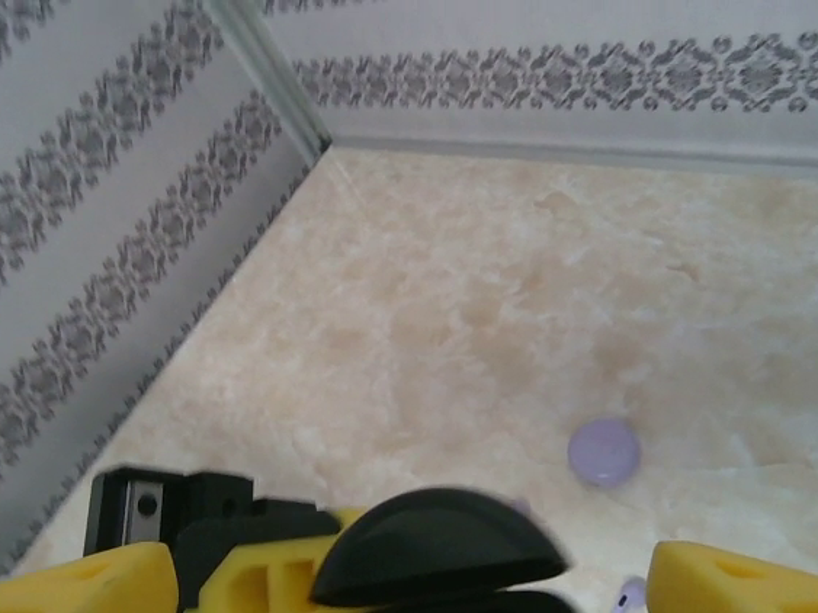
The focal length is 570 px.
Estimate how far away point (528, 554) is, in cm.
9.4
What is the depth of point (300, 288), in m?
0.67
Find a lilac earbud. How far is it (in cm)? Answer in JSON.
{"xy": [629, 599], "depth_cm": 35.8}
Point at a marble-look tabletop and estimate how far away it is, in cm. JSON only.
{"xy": [526, 292], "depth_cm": 53.2}
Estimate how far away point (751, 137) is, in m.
0.51
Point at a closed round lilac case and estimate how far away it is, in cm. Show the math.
Pixel: (605, 452)
Opposite edges: (567, 452), (640, 452)
Apparent size = 640 − 567 = 73 px
Actual size ≈ 5.0 cm
Distance from the camera = focal length × actual size ÷ apparent size = 570 × 5.0 ÷ 73 = 39.0 cm
